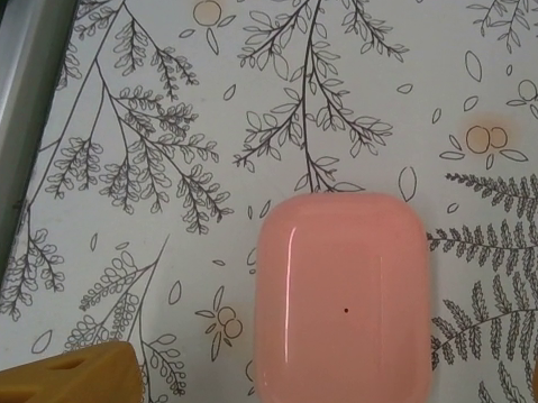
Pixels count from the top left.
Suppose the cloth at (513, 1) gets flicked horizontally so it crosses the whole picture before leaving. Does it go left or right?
left

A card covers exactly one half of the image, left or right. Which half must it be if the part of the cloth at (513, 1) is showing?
left

